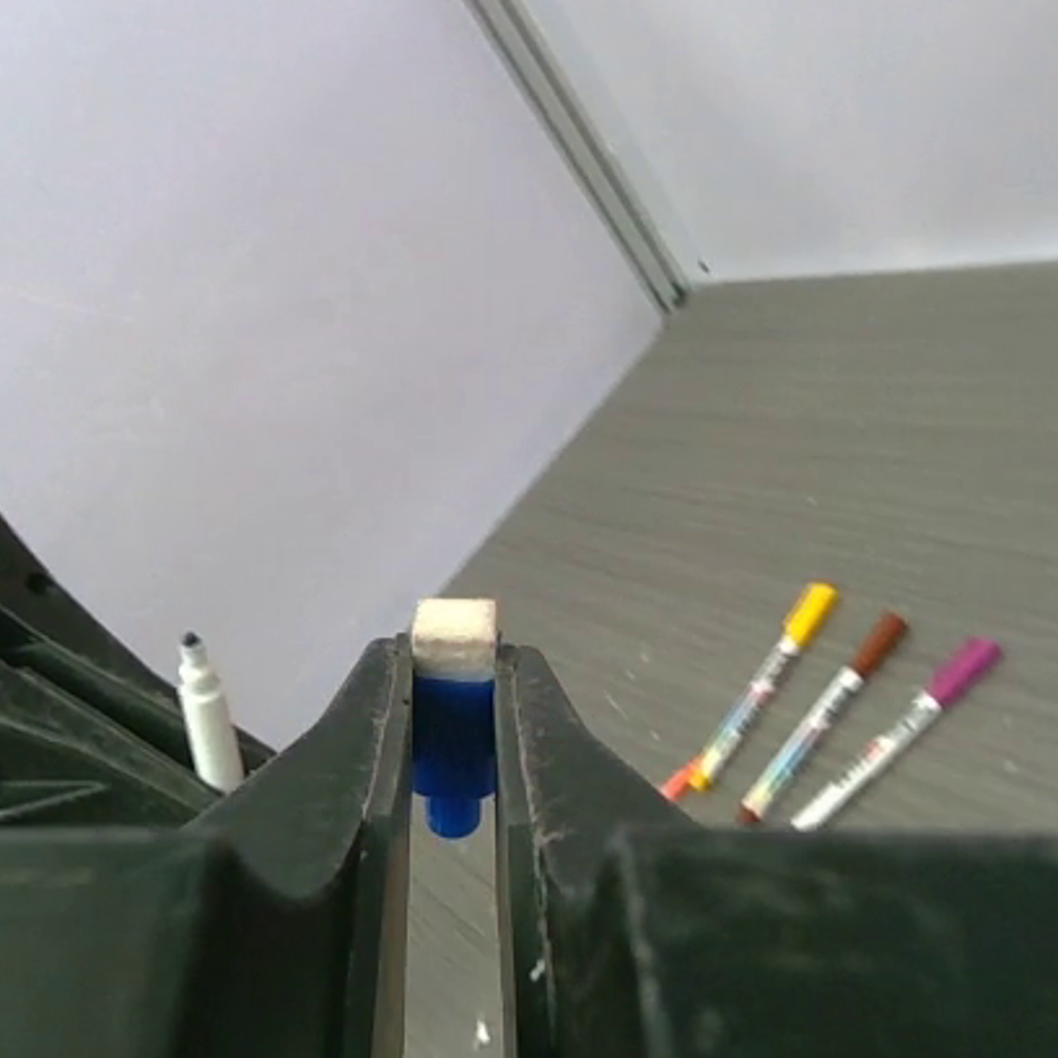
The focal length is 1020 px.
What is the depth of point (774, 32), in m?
0.707
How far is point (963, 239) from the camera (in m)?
0.737
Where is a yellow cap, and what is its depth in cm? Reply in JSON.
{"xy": [815, 602], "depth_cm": 57.7}
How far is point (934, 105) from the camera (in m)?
0.669
